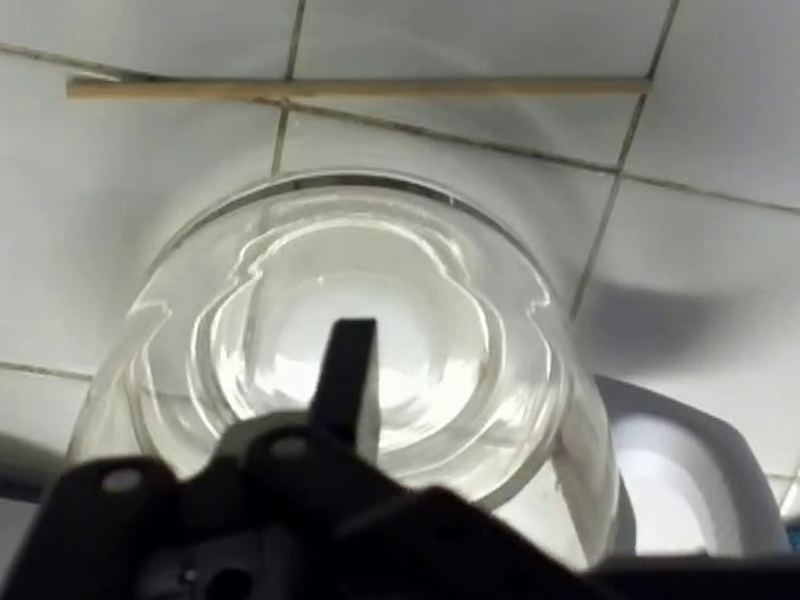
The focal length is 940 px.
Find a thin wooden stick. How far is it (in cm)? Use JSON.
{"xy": [362, 88], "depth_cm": 29.3}
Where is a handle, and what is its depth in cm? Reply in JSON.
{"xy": [700, 486], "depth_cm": 29.8}
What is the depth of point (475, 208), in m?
0.314
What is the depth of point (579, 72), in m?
0.299
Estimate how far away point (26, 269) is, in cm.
31.0
